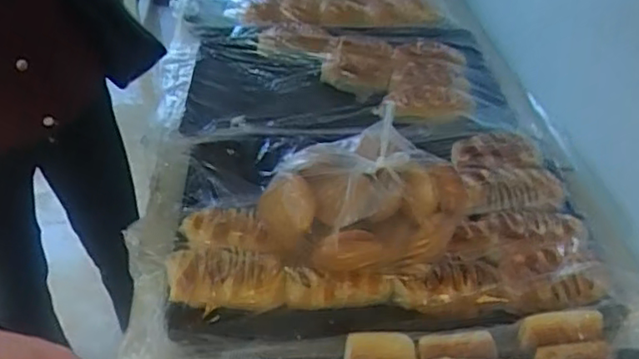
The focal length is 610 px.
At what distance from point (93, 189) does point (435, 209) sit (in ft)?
2.173

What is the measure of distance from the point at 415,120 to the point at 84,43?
563 mm

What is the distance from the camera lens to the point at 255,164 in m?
1.021

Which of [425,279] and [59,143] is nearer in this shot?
[425,279]

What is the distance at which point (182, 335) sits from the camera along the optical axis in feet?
2.389

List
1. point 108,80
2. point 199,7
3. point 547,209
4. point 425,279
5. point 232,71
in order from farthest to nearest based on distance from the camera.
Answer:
point 199,7
point 232,71
point 108,80
point 547,209
point 425,279

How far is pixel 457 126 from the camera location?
102.8 cm

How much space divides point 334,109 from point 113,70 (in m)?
0.402

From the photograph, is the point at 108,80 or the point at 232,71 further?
the point at 232,71

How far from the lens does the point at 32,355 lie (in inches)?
12.36

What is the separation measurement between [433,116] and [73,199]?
0.684 meters

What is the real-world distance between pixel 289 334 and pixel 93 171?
1.894 ft

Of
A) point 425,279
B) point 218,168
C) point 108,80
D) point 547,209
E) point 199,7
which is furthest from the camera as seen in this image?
point 199,7

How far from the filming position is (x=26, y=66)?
87.8cm

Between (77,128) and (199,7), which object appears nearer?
(77,128)

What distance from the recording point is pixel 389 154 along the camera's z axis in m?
0.777

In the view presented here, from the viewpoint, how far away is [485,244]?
2.782ft

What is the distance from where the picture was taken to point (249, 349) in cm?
71.9

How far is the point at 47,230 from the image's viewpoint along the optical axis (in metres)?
1.206

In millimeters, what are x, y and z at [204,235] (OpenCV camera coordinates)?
(-156, 77, 834)

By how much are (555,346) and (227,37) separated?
36.70 inches

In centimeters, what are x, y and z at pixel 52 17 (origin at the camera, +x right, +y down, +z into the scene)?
(-37.0, -22.4, 85.2)

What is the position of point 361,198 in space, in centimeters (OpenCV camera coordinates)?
(5.2, 2.3, 75.6)
